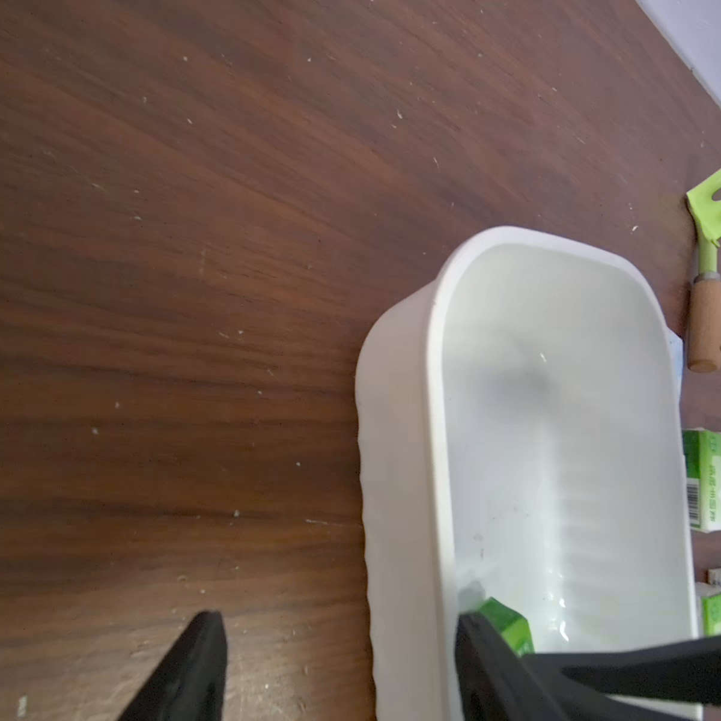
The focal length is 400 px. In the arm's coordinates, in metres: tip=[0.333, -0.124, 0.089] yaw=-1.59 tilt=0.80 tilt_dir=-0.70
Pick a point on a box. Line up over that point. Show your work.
Box: pixel (705, 444)
Going straight down, the gripper lands at: (249, 547)
Offset right in the picture ≈ 0.351 m
Offset up in the picture ≈ 0.033 m
Picture right, in the arm's axes = (cos(yaw), sin(yaw)) = (cos(-1.59), sin(-1.59)) = (-0.019, -1.000)
Picture up, in the arm's axes = (-sin(yaw), cos(yaw)) = (1.000, -0.019)
Move = offset right × picture right + offset up × picture up = 0.351 × (-0.019, -1.000) + 0.033 × (1.000, -0.019) = (0.026, -0.352) m
Target = tip + move = (0.333, -0.124) + (0.026, -0.352) = (0.359, -0.476) m
Distance to move = √(0.026² + (-0.352)²) = 0.353 m
Lined up to begin with (within 0.02 m)? 0.353 ≥ 0.02, so no
